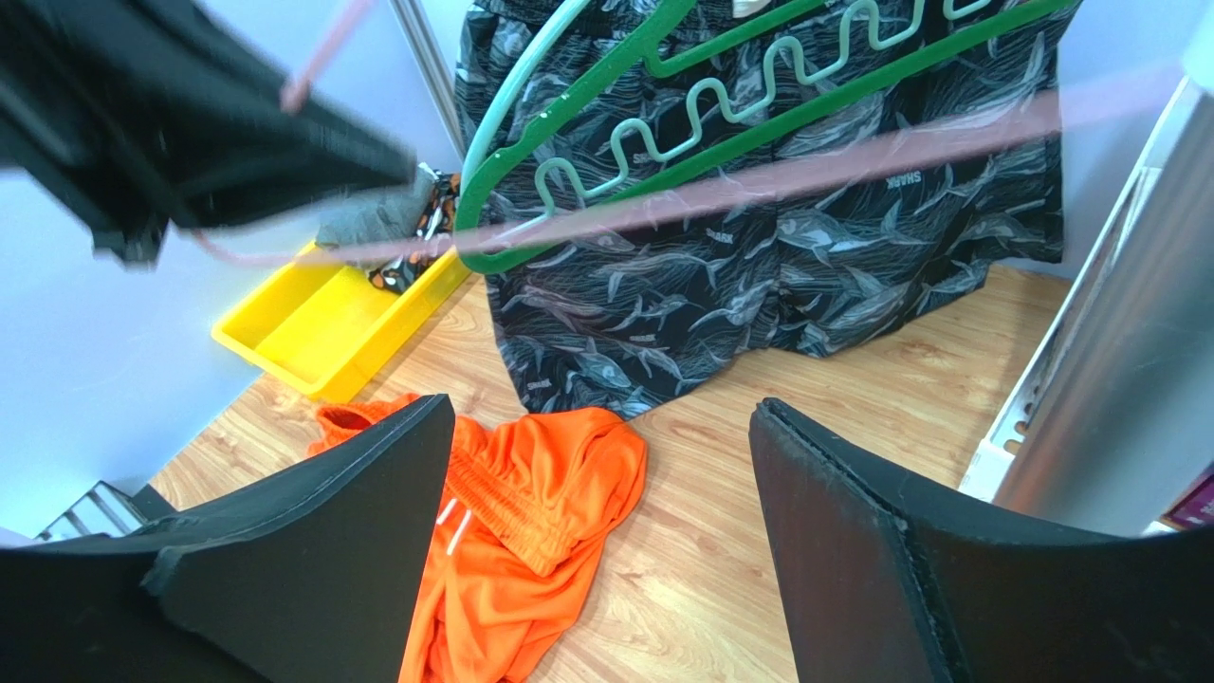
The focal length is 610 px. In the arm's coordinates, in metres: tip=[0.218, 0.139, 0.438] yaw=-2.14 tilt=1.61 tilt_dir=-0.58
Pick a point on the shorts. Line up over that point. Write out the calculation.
Shorts: at (535, 519)
Spot straight below the gripper: below the picture
Offset right in the picture ≈ -0.141 m
Offset up in the picture ≈ 0.164 m
Picture right, in the arm's axes = (cos(yaw), sin(yaw)) = (cos(-2.14), sin(-2.14)) = (-0.539, -0.842)
Picture up, in the arm's axes = (-sin(yaw), cos(yaw)) = (0.842, -0.539)
Move = offset right × picture right + offset up × picture up = -0.141 × (-0.539, -0.842) + 0.164 × (0.842, -0.539) = (0.214, 0.030) m
New position = tip + move = (0.218, 0.139) + (0.214, 0.030) = (0.432, 0.169) m
Length of the move = √(0.214² + 0.030²) = 0.216 m
Lined up before moving (within 0.02 m)? 0.216 ≥ 0.02, so no
